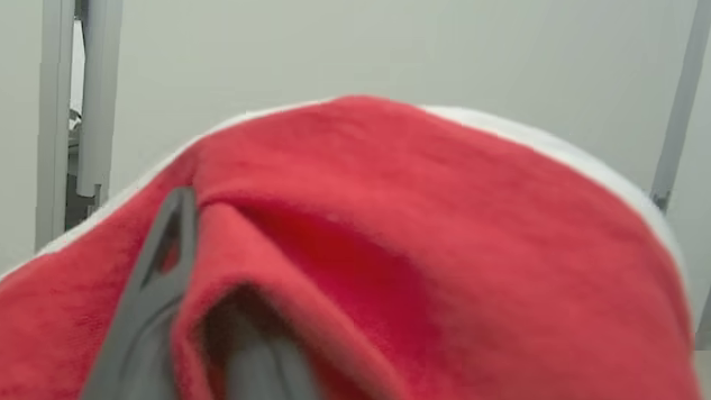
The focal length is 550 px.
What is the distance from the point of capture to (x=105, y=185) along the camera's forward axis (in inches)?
22.29

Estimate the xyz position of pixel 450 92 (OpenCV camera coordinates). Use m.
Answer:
(0.130, -0.154, 0.838)

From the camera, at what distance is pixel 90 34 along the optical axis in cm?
51.3

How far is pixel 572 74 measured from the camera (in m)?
0.989

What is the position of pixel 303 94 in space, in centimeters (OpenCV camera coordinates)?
(-6.4, -13.1, 68.9)

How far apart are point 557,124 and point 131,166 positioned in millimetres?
712

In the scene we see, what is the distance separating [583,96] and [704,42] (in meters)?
0.346

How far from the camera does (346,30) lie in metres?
0.701

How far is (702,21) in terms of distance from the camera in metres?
1.174

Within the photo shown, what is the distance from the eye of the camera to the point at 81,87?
0.523 m

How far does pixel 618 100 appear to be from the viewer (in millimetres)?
1086

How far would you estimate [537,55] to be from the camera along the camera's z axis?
92.5 cm

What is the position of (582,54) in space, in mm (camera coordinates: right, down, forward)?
(353, -236, 988)

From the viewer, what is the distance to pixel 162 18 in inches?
21.82
